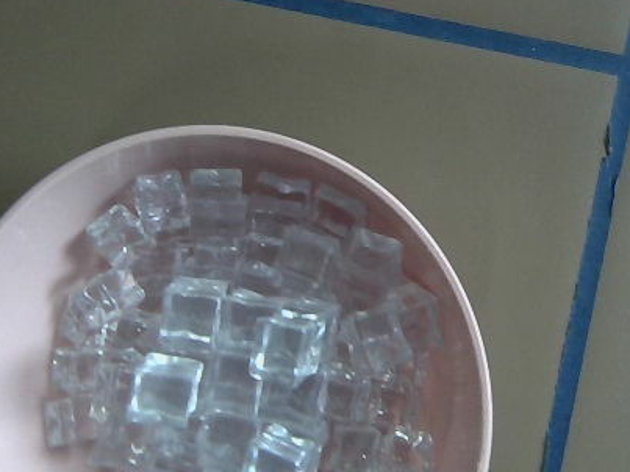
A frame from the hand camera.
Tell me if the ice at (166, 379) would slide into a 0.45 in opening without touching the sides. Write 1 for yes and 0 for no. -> 0
